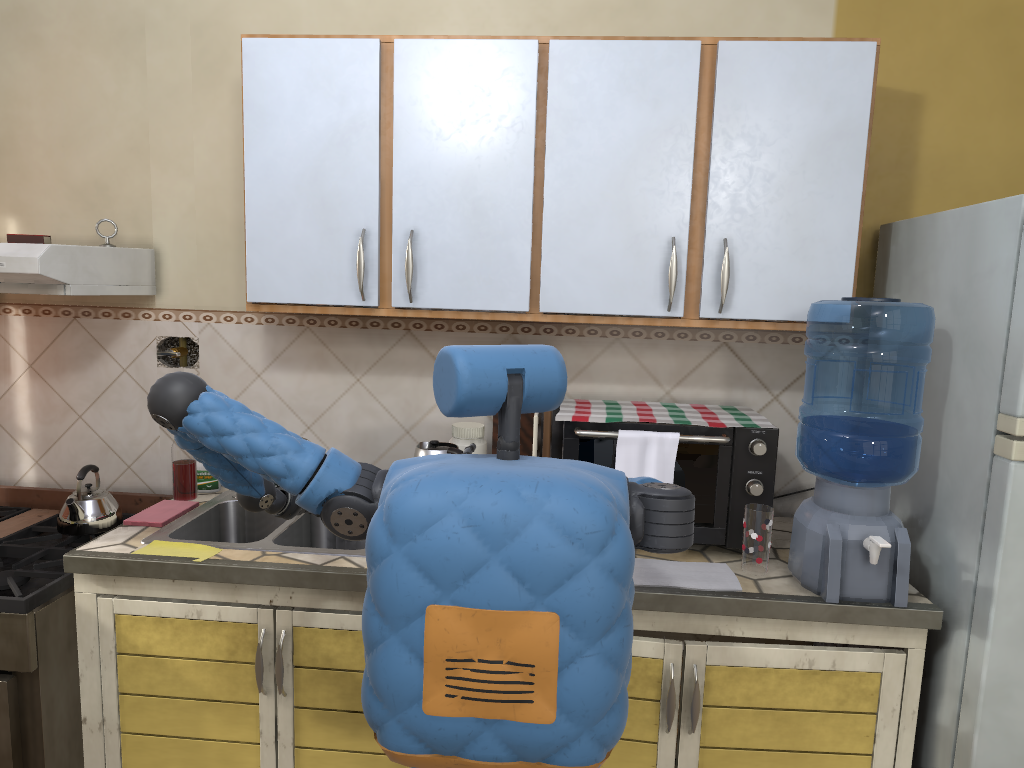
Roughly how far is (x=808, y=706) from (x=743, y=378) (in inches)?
35.29

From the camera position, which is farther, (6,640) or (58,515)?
(58,515)

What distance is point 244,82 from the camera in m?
1.734

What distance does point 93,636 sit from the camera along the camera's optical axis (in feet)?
5.504

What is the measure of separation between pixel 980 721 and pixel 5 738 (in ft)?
7.157

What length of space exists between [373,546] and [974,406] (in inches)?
50.33

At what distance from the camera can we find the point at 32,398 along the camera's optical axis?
2.231 meters

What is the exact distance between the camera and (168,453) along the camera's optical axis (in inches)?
87.37

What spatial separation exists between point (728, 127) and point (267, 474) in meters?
1.320

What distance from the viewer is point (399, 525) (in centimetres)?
95.9

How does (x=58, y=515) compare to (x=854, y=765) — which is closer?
(x=854, y=765)

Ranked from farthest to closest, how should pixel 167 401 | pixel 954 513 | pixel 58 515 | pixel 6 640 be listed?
pixel 58 515 → pixel 6 640 → pixel 954 513 → pixel 167 401

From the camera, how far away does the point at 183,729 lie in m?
1.692

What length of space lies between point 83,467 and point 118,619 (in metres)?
0.580

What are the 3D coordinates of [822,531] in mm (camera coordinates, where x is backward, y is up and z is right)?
(-1528, -329, 692)

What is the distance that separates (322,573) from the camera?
157.9 cm

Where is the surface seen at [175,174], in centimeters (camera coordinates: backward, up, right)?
(-210.1, 64.2, -103.1)

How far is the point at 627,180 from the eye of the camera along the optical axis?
1693mm

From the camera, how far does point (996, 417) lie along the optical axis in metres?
1.378

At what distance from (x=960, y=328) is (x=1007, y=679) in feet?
2.391

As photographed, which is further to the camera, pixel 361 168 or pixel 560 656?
pixel 361 168

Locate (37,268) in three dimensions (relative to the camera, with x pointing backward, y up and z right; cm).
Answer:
(-166.8, 28.1, -115.5)

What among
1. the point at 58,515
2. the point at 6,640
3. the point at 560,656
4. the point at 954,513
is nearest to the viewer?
the point at 560,656
